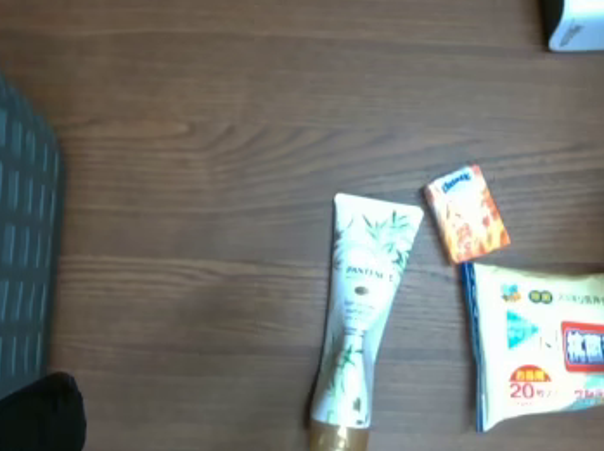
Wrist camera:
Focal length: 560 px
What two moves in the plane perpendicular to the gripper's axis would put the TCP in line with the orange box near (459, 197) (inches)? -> 3.1 inches right; 5.3 inches down
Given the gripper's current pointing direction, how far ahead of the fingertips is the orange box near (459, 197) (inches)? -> approximately 14.5 inches
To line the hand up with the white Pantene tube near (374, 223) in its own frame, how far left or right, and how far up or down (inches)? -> 0.2 inches right; 6.0 inches down
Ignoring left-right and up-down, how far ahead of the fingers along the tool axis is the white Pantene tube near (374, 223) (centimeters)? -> approximately 35.5 centimeters
